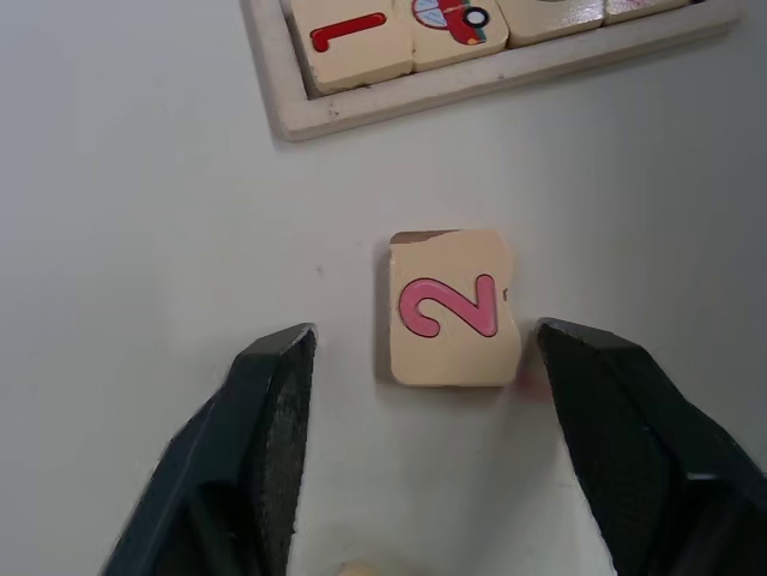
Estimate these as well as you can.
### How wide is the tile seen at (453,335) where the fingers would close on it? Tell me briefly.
26 millimeters wide.

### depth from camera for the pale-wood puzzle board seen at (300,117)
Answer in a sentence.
I'd estimate 121 millimeters.

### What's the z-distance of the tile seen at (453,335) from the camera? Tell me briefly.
Roughly 103 millimeters.

